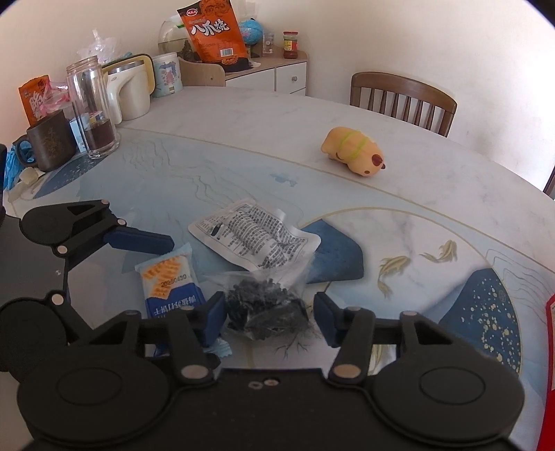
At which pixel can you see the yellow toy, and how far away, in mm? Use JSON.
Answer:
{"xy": [354, 156], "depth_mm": 275}

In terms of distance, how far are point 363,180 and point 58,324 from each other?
12.32 inches

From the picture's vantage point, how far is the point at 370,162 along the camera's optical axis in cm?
26.9

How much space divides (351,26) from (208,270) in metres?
1.159

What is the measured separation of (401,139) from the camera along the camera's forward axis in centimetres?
38.7

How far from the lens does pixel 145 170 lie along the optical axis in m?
0.314

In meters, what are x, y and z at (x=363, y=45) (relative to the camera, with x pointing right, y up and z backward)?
(0.391, 0.813, -0.827)

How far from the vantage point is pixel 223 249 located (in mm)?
205

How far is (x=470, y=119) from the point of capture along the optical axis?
2.533 ft

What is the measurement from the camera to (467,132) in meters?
0.813

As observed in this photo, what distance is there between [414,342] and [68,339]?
148 mm

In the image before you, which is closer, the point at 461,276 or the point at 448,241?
the point at 461,276

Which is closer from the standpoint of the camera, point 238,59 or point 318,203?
point 318,203

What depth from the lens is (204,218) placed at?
240mm

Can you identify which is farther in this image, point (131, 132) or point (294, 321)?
point (131, 132)

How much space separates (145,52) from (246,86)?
38.2 centimetres

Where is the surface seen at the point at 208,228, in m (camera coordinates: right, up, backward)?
(-0.055, 0.007, -0.223)

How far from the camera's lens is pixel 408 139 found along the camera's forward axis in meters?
0.386
